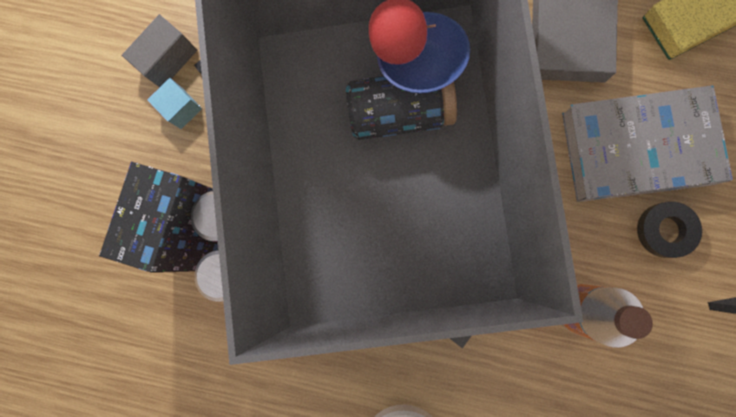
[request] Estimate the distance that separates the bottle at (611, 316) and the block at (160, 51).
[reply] Roughly 23.8 in.
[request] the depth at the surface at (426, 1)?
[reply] Roughly 26.2 in from the viewpoint.
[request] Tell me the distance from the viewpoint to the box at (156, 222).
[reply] The camera is 20.2 in from the box at (156, 222).
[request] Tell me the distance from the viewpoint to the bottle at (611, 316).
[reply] The depth is 19.9 in.
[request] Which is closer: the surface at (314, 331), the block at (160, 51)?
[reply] That's the surface at (314, 331).
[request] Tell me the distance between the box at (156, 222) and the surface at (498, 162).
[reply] That's roughly 15.8 in.
